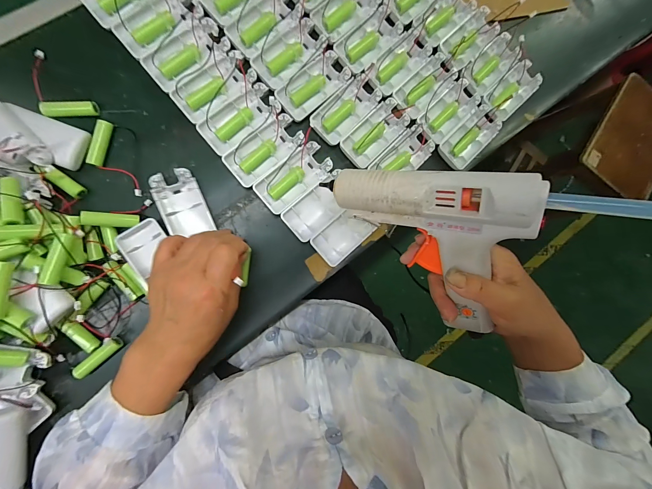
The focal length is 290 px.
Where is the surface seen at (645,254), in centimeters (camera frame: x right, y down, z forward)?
(154.7, 4.9, 138.1)

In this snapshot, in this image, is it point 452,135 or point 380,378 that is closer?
point 380,378

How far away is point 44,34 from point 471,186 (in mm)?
463

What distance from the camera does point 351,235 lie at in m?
0.358

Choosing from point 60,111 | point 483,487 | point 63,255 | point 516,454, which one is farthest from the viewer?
point 60,111

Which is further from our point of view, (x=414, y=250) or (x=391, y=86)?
(x=391, y=86)

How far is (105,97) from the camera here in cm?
31.5

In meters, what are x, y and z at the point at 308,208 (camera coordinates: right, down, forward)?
(-0.022, -0.044, 0.354)

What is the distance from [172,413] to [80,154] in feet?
0.939

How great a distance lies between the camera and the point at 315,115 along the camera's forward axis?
1.134ft

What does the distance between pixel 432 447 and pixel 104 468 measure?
0.270 metres

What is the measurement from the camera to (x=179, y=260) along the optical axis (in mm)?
262

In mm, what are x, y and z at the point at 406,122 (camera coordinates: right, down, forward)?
(102, -155, 362)

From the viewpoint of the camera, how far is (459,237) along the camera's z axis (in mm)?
244

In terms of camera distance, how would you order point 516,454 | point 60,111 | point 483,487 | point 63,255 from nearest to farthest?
point 483,487
point 516,454
point 63,255
point 60,111

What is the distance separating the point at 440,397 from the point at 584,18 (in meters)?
0.553

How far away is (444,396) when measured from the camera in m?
0.251

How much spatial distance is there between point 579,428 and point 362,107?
423mm

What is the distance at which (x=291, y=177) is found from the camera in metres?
0.340

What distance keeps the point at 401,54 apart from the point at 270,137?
19.8cm

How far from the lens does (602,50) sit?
1.347ft

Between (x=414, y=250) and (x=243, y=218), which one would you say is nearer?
(x=414, y=250)

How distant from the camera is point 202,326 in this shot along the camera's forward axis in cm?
25.5
